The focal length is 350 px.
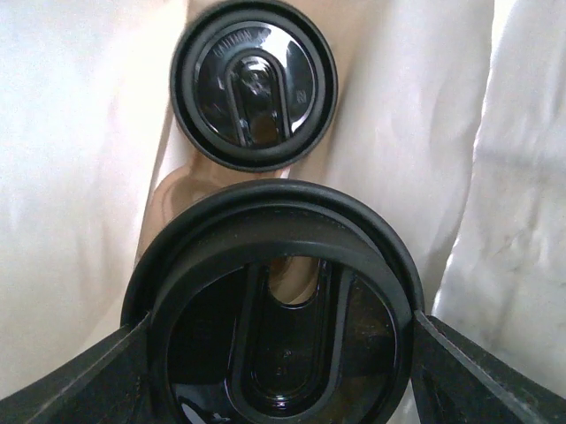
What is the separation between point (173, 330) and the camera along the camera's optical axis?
8.2 centimetres

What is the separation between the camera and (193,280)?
78 millimetres

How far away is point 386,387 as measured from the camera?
93 millimetres

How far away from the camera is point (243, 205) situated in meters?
0.092

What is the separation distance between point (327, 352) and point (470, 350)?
0.033 meters

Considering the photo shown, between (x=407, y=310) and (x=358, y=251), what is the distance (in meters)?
0.021

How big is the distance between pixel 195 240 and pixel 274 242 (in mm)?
24

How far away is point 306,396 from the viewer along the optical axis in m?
0.090

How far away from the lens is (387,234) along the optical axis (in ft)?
0.322

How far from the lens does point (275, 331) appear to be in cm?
8.9

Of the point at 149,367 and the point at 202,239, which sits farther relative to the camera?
the point at 202,239

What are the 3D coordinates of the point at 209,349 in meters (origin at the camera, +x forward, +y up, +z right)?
(0.085, -0.033, -0.018)

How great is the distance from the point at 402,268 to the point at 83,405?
0.267 feet

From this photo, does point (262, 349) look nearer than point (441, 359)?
No

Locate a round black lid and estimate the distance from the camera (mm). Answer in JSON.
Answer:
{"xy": [279, 309], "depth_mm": 88}

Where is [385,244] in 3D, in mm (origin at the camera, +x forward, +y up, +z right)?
(99, -8, 29)

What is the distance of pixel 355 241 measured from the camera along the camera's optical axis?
0.087 metres
